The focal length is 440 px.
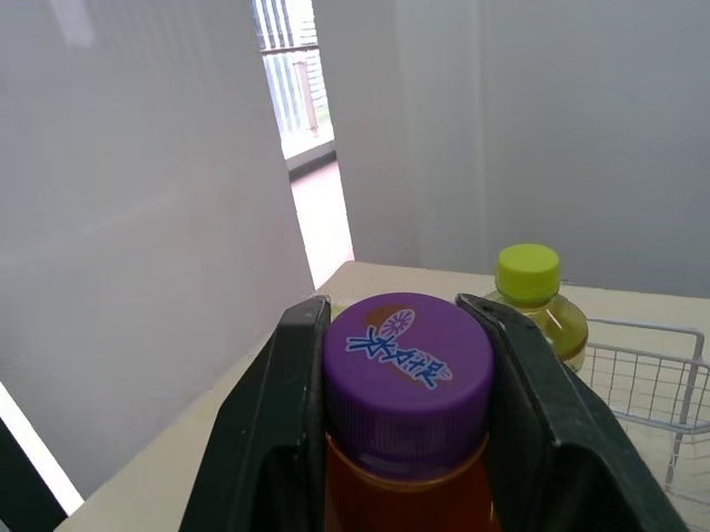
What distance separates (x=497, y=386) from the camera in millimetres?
73

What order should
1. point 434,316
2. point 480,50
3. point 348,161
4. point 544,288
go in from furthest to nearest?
point 348,161
point 480,50
point 544,288
point 434,316

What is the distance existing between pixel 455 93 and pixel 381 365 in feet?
2.870

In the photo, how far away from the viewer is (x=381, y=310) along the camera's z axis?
0.283 ft

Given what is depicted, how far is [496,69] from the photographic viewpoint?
811 millimetres

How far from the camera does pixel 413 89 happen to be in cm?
87.8

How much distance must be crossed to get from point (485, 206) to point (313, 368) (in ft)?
2.992

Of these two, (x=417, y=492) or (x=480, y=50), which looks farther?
(x=480, y=50)

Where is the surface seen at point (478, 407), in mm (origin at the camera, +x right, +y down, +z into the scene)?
(19, 23, 70)

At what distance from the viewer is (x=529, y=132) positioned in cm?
83.4

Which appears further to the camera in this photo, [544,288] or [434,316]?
[544,288]

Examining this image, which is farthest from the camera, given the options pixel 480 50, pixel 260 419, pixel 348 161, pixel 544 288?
pixel 348 161

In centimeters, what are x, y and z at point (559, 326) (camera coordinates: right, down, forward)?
(10.4, 3.2, 22.4)

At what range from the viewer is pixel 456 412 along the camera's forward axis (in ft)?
0.219

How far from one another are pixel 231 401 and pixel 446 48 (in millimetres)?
892

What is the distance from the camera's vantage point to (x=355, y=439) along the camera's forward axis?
0.234ft

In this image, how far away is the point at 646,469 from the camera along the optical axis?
5.7 cm

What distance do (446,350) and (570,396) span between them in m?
0.020

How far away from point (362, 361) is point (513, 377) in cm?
2.4

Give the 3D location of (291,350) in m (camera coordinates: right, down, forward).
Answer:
(-0.011, 0.014, 0.071)

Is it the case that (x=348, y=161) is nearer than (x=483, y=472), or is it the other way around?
(x=483, y=472)

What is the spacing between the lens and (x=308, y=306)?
0.087 meters
